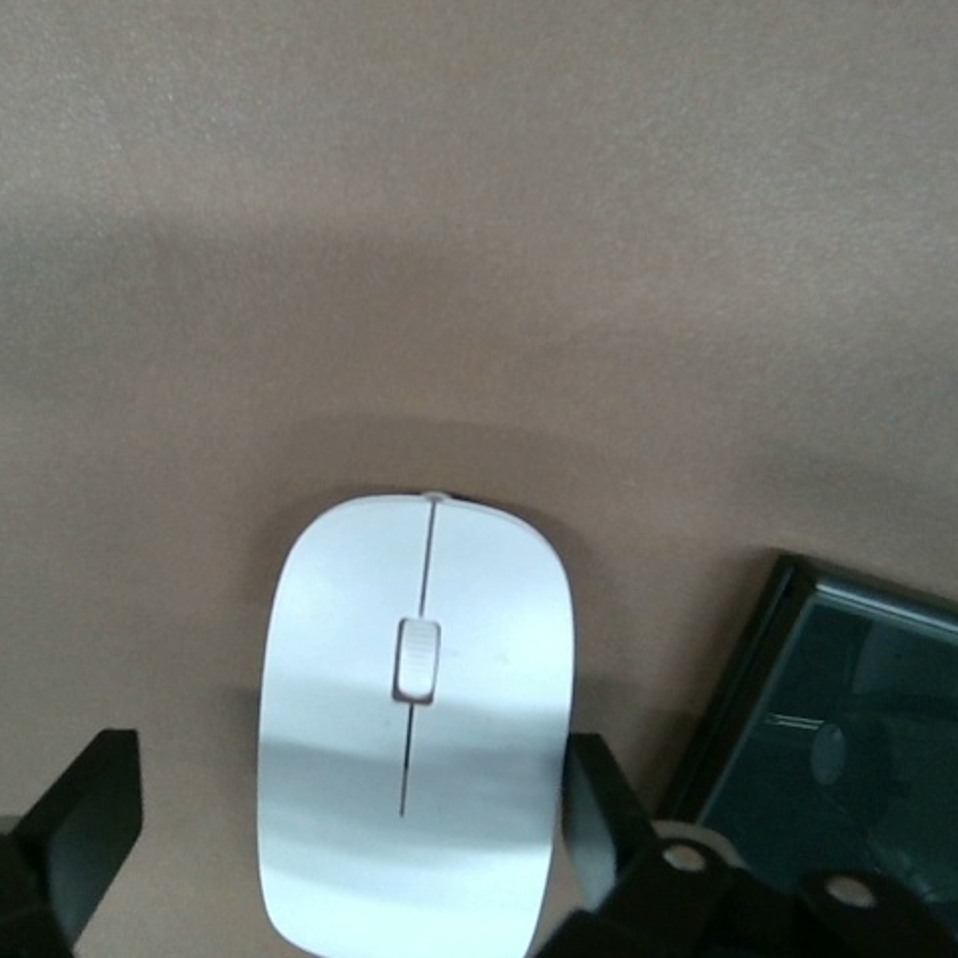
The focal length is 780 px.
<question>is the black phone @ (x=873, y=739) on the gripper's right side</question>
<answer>yes</answer>
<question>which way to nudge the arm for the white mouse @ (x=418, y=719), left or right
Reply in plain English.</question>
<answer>Aligning the TCP with the white mouse @ (x=418, y=719) requires a shift to the right.</answer>
